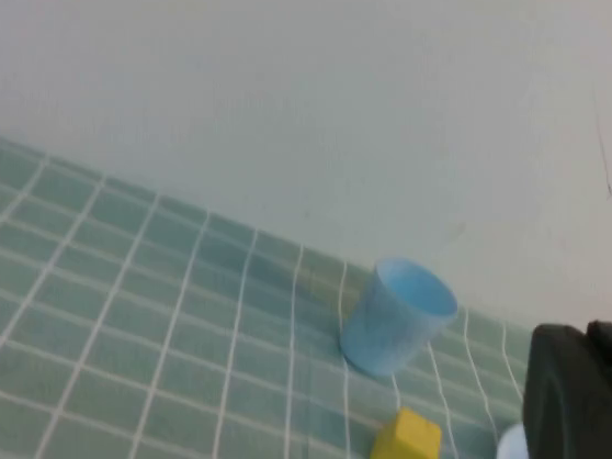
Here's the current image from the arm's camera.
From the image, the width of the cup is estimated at 6.2 centimetres.
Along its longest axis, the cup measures 10.1 centimetres.
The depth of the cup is 49.9 centimetres.
